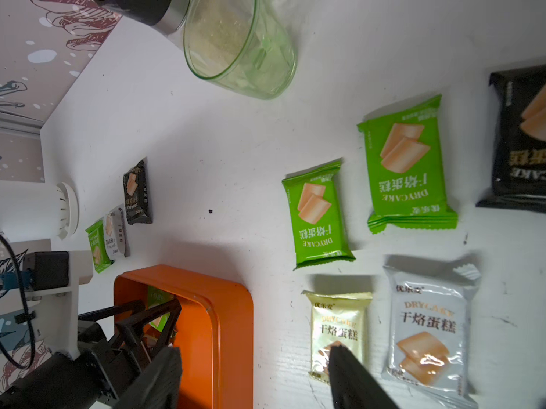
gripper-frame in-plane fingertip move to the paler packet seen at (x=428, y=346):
right: 117 mm, then down: 57 mm
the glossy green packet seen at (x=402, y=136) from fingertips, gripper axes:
right: 103 mm, then up: 58 mm, then forward: 114 mm
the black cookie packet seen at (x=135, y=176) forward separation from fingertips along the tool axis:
295 mm
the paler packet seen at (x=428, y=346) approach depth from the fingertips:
50 mm
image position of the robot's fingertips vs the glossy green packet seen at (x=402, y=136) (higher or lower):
lower
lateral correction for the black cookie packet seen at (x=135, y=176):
left
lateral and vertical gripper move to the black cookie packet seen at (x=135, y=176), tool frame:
left: 178 mm, then down: 26 mm
